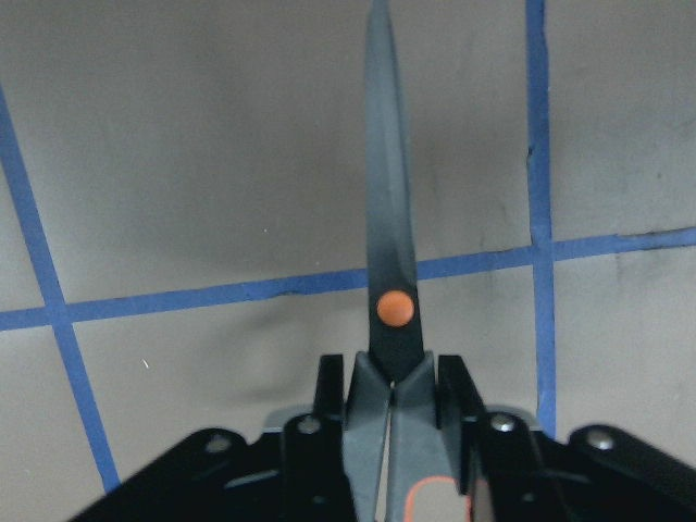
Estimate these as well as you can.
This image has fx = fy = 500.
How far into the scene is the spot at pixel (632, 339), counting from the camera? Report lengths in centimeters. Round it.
26
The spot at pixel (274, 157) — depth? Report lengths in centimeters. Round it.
23
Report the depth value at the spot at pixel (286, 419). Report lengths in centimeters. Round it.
11
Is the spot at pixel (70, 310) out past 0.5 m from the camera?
no
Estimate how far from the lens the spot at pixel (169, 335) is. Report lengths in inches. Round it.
10
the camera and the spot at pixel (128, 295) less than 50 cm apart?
yes
